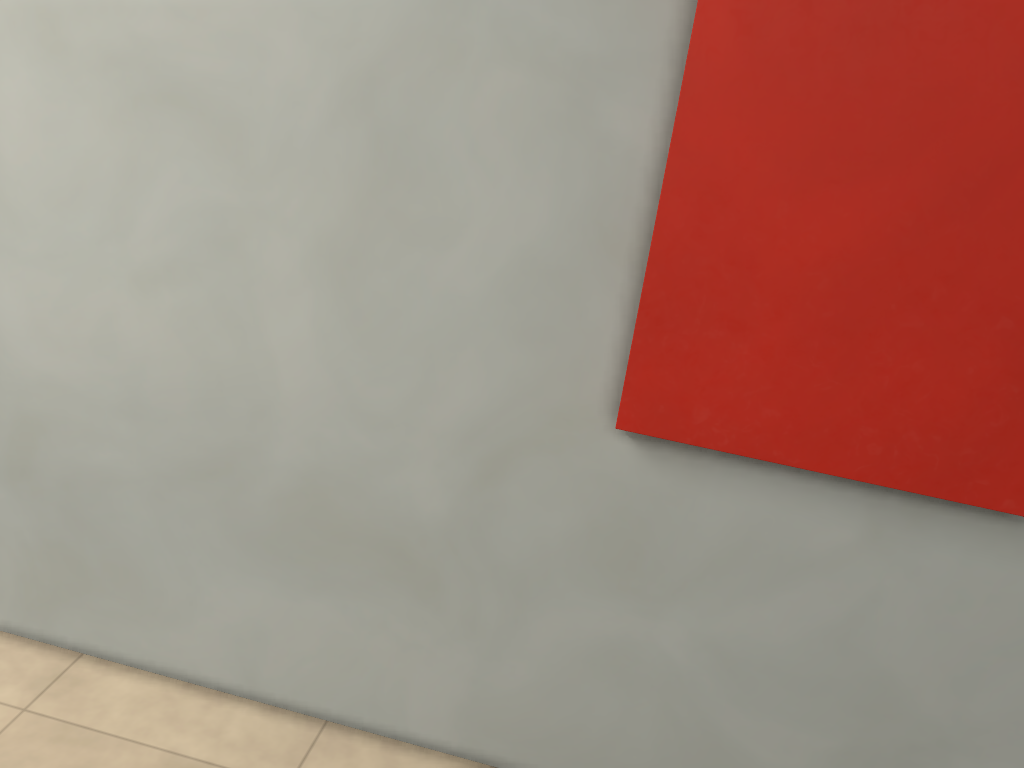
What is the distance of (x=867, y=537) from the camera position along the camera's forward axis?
68.36 inches

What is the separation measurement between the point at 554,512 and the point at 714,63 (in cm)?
85.0

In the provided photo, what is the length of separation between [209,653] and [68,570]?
36.5 centimetres

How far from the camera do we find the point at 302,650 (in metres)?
2.106

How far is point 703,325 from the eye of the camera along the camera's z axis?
1.630 meters

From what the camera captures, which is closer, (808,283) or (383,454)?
(808,283)

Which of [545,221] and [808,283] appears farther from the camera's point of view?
[545,221]

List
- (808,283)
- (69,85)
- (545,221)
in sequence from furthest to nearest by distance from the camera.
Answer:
(69,85) > (545,221) > (808,283)

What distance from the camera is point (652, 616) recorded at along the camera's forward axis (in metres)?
1.888

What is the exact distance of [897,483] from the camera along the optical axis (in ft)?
5.411

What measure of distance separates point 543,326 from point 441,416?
0.270m

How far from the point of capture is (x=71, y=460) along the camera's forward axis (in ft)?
6.785

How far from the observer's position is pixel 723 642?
187.3 cm

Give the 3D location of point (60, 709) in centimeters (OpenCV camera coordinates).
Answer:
(-96.1, 69.3, 208.4)

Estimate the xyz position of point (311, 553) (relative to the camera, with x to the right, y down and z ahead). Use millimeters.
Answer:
(-412, 349, 2014)

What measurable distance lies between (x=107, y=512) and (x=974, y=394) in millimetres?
1710

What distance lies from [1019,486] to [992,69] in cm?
66.6

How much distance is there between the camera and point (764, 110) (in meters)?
1.495

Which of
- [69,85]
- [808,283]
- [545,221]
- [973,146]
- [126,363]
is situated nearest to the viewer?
[973,146]

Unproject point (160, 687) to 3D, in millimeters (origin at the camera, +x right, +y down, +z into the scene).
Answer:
(-785, 678, 2186)

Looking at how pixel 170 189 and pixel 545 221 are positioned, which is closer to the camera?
pixel 545 221

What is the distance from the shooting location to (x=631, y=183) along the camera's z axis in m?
1.616

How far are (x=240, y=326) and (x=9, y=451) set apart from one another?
654mm
